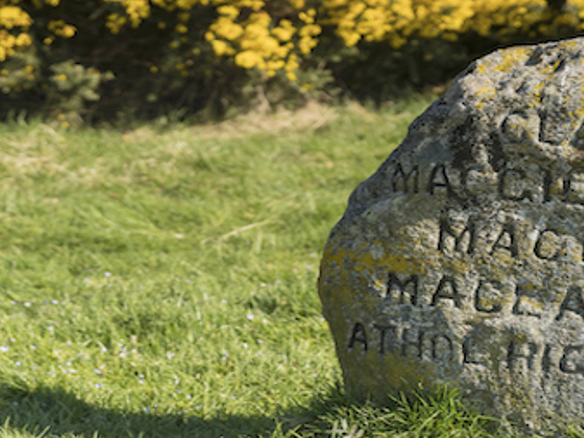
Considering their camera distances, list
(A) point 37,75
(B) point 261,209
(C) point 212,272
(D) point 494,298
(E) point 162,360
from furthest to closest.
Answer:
(A) point 37,75 > (B) point 261,209 > (C) point 212,272 > (E) point 162,360 > (D) point 494,298

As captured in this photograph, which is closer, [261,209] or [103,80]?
[261,209]

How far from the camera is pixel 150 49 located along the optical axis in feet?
30.6

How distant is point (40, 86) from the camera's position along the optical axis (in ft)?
27.7

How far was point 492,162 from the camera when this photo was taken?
3.06m

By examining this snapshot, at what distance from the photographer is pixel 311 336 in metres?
4.47

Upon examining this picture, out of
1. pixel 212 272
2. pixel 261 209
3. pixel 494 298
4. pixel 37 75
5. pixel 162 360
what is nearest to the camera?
pixel 494 298

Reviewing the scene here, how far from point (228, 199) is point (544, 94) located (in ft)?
12.4

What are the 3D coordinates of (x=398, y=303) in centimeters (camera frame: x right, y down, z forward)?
(37, 29, 313)

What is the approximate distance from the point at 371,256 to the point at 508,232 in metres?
0.47

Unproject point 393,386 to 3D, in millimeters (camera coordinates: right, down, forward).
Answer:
(353, 581, 3165)

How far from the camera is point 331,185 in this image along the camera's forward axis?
22.0 ft

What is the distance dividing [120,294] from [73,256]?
32.4 inches

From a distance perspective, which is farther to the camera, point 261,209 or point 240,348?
point 261,209

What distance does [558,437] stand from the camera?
3.02 metres

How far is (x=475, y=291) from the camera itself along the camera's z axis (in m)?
3.07

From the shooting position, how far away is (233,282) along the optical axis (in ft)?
16.8

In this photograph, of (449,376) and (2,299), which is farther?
(2,299)

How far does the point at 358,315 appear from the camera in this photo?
317 cm

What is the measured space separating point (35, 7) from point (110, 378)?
218 inches

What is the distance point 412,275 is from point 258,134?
17.0 ft

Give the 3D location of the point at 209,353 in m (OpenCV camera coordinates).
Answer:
(-0.38, 0.62, 4.28)

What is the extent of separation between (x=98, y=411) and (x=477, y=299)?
1656 millimetres
